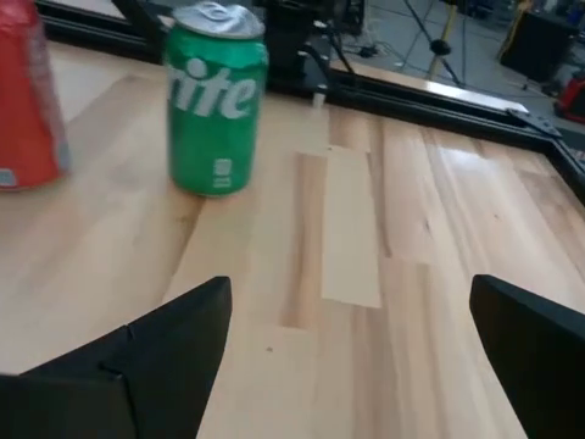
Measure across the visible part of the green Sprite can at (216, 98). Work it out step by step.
Physical size ~ 5.9 cm
Endpoints: (168, 98), (260, 98)
Apparent size = 260 - 168 = 92 px
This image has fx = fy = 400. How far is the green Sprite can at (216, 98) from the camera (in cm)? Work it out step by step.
Depth = focal length * physical size / apparent size = 400 * 5.9 / 92 = 25.7 cm
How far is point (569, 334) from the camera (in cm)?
7.0
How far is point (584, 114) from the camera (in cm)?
331.1
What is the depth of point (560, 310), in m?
0.080
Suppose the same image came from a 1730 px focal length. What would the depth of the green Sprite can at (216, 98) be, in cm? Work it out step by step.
Depth = focal length * physical size / apparent size = 1730 * 5.9 / 92 = 110.9 cm
